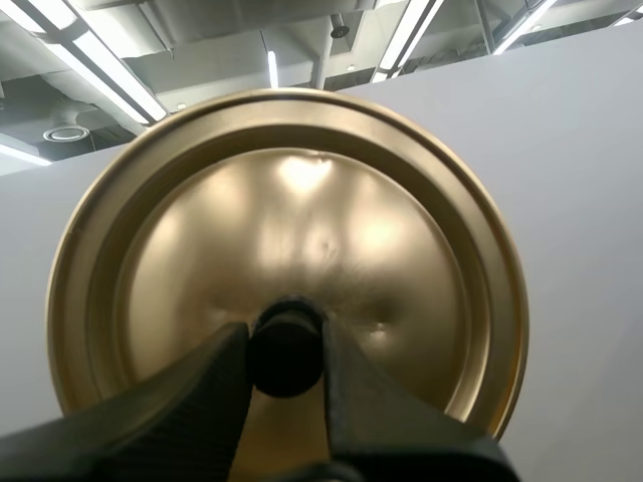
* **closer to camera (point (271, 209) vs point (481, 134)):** Point (271, 209)
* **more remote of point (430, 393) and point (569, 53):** Point (569, 53)
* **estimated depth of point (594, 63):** 48.1 centimetres
